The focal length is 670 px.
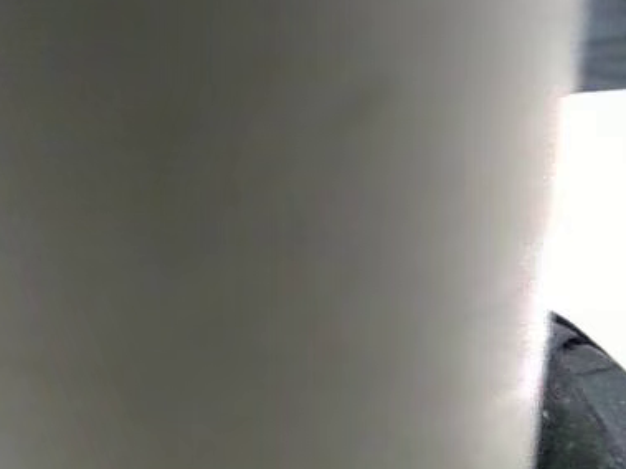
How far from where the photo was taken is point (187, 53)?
0.036m

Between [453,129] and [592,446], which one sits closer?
[453,129]

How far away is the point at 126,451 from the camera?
0.155 ft

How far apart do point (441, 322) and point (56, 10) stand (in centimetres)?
3.2

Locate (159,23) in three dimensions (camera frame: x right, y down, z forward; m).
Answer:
(-0.008, -0.011, 0.035)

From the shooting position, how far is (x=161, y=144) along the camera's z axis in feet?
0.124

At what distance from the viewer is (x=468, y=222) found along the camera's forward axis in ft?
0.153

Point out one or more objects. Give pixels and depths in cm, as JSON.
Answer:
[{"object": "leg", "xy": [189, 235], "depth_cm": 4.0}]

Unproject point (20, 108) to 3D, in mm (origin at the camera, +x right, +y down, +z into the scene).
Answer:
(-16, -7, 36)

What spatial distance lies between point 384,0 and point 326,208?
0.012 metres

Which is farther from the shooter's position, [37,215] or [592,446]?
[592,446]

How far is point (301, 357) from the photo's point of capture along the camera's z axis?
45 millimetres

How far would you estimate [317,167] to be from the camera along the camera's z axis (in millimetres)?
40

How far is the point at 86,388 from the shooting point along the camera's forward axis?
0.045 meters

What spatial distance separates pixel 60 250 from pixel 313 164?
0.016 meters

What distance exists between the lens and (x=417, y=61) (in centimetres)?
4.0

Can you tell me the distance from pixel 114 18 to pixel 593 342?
0.212ft
